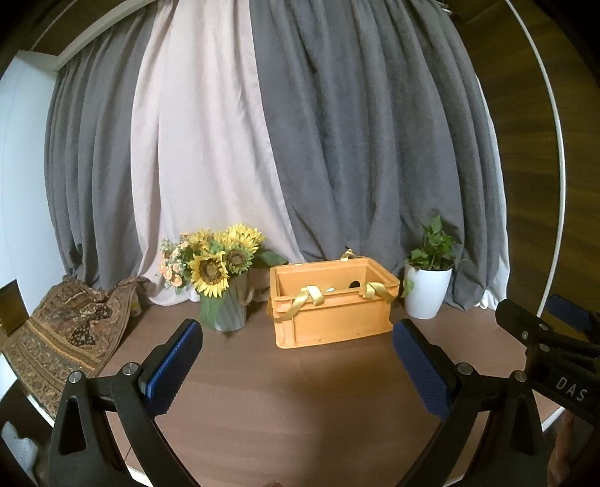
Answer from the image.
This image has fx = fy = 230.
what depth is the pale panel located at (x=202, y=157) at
569 mm.

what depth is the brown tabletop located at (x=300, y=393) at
384 mm.

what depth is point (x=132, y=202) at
641 mm.

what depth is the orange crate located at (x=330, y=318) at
503 mm.

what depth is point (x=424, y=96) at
451 mm.

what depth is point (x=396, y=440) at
254 mm.

